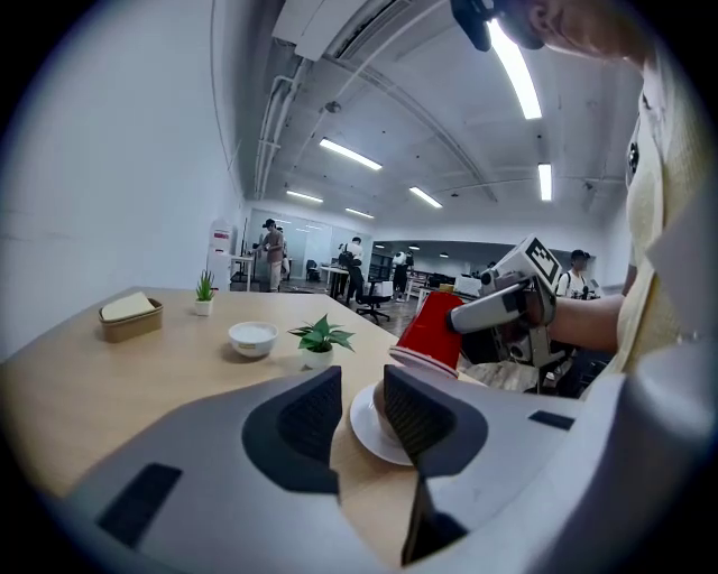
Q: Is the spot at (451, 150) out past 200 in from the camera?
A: no
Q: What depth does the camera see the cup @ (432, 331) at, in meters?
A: That's 0.147 m.
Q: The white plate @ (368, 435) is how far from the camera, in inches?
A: Maybe 6.7 in.
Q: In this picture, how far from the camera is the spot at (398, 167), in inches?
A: It's roughly 151.3 in from the lens.
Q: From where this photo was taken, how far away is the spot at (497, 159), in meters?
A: It's 2.318 m away.
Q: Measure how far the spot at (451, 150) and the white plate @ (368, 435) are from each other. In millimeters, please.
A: approx 3966 mm
